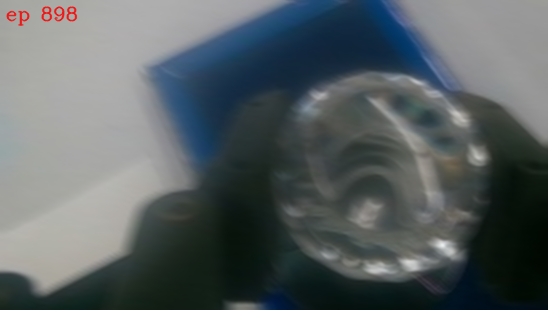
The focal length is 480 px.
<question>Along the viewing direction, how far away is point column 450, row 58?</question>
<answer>Approximately 16.4 centimetres</answer>
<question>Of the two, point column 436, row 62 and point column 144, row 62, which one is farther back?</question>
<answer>Point column 144, row 62</answer>
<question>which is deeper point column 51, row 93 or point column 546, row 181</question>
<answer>Point column 51, row 93</answer>
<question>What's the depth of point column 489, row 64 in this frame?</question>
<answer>Approximately 16.1 centimetres</answer>
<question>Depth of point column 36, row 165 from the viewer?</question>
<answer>Approximately 17.2 centimetres</answer>
